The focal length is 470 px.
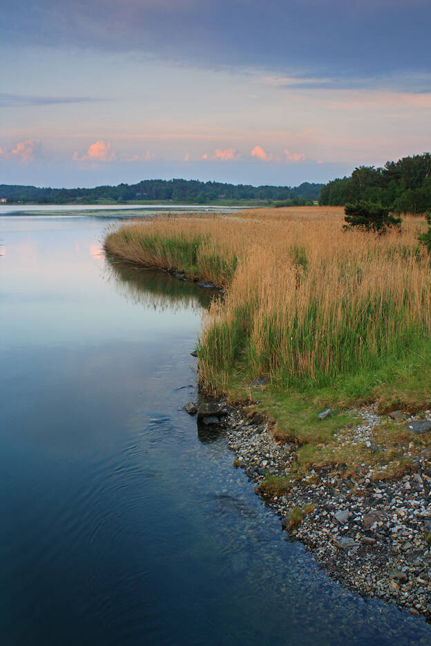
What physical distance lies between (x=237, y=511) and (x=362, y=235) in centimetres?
1332

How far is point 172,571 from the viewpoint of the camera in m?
4.18

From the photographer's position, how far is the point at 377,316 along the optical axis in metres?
7.91

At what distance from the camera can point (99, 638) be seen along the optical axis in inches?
142

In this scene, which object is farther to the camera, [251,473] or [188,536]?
[251,473]

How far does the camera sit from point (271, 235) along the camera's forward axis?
19016 mm

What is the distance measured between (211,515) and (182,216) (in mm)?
29298

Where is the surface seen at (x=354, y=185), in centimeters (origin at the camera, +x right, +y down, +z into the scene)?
(1484, -1469, 4975)

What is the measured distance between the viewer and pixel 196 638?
3570 mm

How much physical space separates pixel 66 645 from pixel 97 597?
0.44 meters

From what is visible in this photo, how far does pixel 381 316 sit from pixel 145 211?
2799 inches

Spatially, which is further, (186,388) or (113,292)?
(113,292)

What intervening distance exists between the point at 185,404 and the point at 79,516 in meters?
2.94

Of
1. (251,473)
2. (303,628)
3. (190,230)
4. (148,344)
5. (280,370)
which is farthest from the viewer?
(190,230)

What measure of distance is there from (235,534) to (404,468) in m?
1.85

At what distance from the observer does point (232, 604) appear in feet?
12.4

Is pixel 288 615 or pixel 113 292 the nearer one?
pixel 288 615

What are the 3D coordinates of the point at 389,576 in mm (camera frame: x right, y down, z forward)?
(1391, 2025, 3723)

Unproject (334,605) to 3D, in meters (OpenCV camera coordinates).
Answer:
(0.93, 2.22, 3.66)

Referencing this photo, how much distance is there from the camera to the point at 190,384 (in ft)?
27.9

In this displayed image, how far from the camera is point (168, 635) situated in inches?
142

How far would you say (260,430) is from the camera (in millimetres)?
6387

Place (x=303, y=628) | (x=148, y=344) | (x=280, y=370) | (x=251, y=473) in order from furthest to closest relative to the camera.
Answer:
(x=148, y=344) → (x=280, y=370) → (x=251, y=473) → (x=303, y=628)
